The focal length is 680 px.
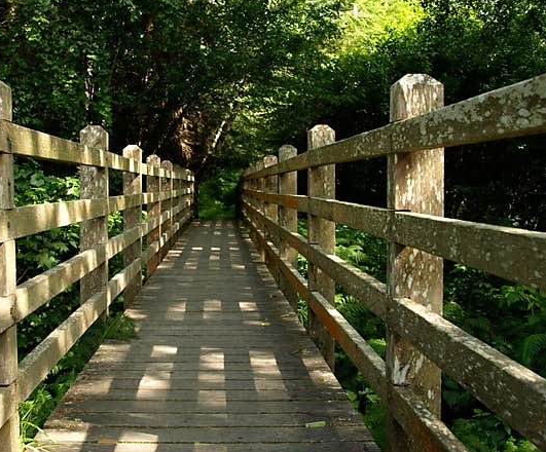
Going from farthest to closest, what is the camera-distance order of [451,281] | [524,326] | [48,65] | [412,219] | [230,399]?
1. [48,65]
2. [451,281]
3. [524,326]
4. [230,399]
5. [412,219]

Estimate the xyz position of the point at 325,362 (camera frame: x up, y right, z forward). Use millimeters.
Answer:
(-903, 345, 4507)

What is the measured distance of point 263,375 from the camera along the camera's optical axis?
422cm

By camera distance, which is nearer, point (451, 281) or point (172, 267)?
point (451, 281)

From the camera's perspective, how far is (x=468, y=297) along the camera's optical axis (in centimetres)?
716

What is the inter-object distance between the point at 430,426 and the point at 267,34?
1356 cm

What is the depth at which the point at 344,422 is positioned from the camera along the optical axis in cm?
339

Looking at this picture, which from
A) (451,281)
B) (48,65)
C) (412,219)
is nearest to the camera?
(412,219)

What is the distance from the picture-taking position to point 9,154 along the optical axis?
9.00 ft

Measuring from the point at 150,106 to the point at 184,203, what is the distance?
2.36 meters

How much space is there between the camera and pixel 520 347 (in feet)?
16.1

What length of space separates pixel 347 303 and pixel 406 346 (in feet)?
12.1

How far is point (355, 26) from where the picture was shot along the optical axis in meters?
20.2

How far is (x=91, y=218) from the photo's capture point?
4.37 metres

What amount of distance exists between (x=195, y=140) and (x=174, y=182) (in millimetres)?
14122

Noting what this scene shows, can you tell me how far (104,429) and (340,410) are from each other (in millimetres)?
1219

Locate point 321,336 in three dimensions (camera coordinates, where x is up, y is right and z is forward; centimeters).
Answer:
(-77, 33, 476)

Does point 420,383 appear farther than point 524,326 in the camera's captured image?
No

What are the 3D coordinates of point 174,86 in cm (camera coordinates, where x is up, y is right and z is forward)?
(306, -218, 1502)

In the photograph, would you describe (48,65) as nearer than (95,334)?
No

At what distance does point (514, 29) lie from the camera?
38.5 ft

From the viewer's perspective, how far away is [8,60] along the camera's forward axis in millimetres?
11630

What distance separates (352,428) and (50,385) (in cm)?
237
